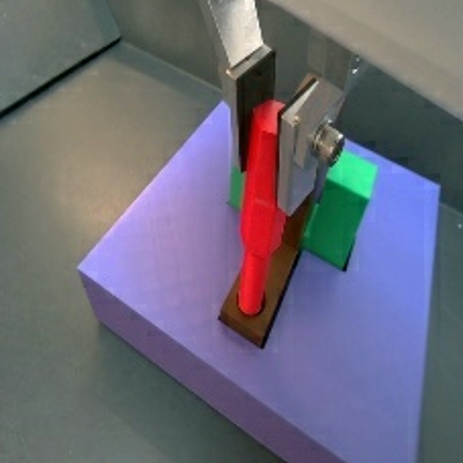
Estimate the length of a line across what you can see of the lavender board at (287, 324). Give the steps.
Real size ~ 24.3 cm
Edge pixels: (221, 413), (403, 170)
Size in pixels = sqrt((403 - 221)**2 + (413 - 170)**2) = 304 px
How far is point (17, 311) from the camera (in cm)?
25.2
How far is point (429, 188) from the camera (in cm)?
30.9
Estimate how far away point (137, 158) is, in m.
0.358
